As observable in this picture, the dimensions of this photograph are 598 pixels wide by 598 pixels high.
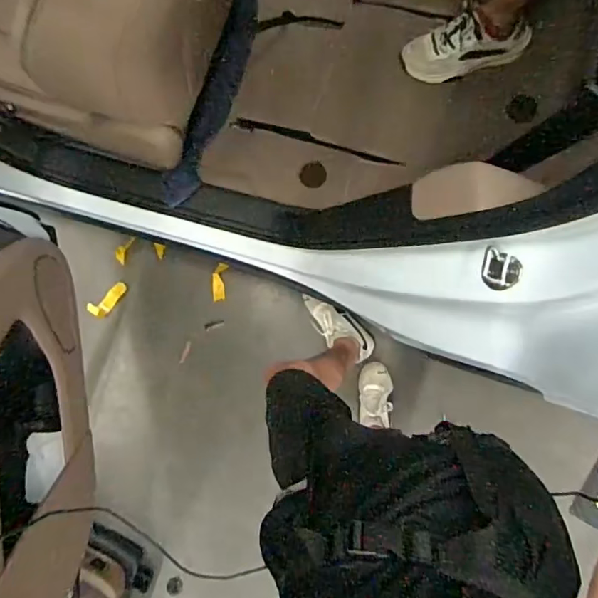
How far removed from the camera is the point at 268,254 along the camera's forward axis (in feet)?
3.87

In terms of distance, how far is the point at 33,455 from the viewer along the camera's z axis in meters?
1.00

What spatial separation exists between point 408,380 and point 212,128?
874mm

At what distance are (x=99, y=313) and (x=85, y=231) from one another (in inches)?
9.56

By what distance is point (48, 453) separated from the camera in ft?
3.33

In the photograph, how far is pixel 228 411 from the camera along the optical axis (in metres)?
1.51

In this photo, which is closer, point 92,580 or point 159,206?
point 159,206

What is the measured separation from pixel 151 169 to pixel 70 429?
0.56 meters

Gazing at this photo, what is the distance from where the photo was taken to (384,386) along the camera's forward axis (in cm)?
142.0

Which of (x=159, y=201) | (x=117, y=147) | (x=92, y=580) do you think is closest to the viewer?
(x=117, y=147)

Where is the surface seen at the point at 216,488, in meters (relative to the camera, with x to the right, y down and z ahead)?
(-0.242, 0.557, 1.477)

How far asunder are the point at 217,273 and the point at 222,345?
219mm

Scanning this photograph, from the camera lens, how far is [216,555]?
1430 millimetres

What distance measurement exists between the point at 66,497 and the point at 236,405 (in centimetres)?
64.0

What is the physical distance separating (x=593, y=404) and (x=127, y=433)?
4.050 feet

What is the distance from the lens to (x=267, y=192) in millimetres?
1168

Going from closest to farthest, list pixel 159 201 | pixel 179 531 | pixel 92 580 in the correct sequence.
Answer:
pixel 159 201
pixel 92 580
pixel 179 531

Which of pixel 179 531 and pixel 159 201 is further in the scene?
pixel 179 531

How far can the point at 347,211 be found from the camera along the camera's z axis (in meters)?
0.96

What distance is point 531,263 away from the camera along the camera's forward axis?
61.8 centimetres

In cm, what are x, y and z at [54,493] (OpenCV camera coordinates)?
(-43.8, 34.8, 89.7)

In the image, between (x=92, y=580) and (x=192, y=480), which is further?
(x=192, y=480)

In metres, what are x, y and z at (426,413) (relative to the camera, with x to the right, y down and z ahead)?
(0.367, 0.328, 1.438)
